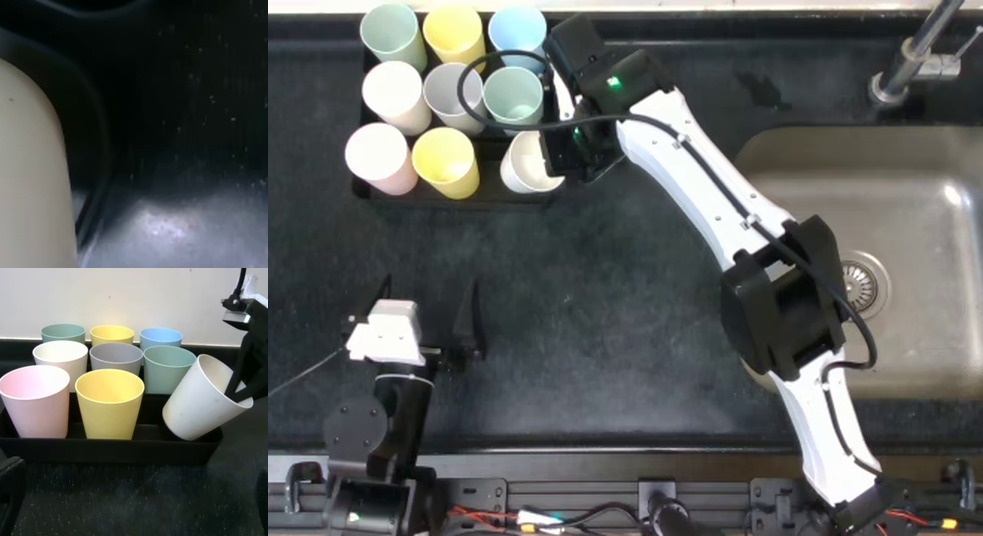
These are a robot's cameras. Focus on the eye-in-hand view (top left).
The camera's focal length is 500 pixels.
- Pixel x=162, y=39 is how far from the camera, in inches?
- 5.7 in
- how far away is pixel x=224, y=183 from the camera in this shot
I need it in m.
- 0.149 m
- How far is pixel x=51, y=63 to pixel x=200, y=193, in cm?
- 6.0 cm
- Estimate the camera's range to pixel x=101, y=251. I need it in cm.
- 16.4 cm
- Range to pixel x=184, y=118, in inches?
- 5.8 in
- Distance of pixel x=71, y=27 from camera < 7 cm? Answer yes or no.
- no
